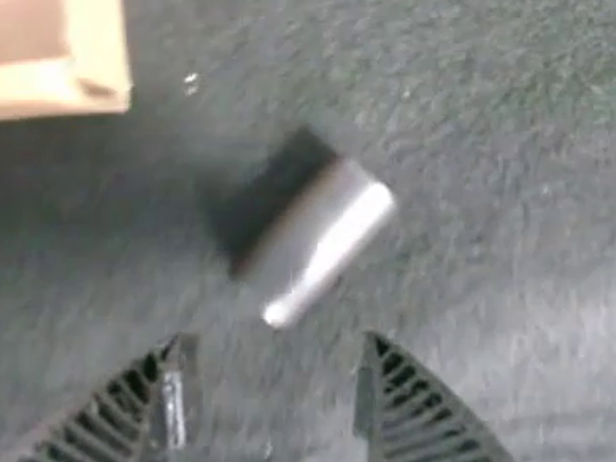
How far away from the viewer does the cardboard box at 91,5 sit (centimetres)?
13.5
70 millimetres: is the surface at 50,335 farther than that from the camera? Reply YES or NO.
YES.
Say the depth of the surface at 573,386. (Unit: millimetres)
172
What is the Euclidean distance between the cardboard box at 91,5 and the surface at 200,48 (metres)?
0.028
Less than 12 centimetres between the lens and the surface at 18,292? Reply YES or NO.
NO.
